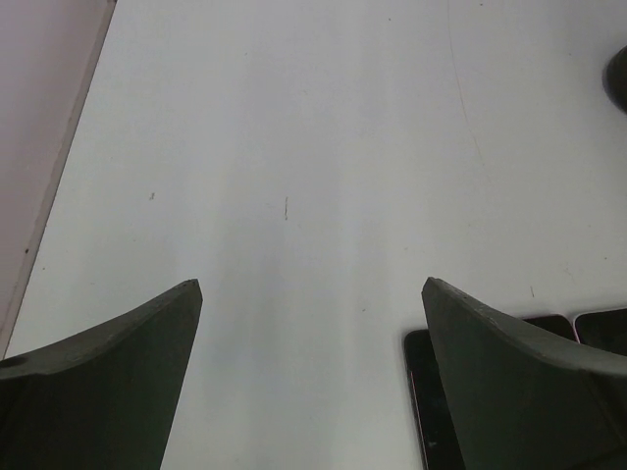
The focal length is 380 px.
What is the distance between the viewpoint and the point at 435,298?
13.8 cm

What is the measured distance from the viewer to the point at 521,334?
0.298 ft

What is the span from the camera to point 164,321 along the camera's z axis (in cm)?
11.6

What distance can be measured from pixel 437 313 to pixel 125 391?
100 millimetres

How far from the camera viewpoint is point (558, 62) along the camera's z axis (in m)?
0.438

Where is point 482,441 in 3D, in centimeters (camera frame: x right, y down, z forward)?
(4.4, 5.4, 9.9)

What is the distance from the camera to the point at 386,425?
1.006ft

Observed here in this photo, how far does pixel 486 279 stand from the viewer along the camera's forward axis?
0.348 meters

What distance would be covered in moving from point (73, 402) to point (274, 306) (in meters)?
0.277

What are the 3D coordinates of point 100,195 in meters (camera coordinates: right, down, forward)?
(-0.222, -0.041, 0.400)

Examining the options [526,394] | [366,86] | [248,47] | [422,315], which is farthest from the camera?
[248,47]

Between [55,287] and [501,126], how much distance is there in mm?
482

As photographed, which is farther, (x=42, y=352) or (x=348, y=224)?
(x=348, y=224)

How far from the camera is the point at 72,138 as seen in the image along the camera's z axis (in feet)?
1.421

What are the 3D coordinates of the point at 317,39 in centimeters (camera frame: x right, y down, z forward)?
(0.5, -23.9, 46.9)

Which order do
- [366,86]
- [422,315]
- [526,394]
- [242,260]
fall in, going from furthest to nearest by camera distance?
[366,86]
[242,260]
[422,315]
[526,394]

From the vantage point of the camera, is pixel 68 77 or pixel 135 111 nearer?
pixel 135 111

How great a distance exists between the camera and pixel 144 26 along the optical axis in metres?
0.492

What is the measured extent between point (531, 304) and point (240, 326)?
0.260 m

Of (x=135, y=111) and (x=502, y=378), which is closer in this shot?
(x=502, y=378)

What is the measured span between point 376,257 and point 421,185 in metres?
0.091

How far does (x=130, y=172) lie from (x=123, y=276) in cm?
11.6

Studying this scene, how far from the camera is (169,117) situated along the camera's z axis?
43.4 cm
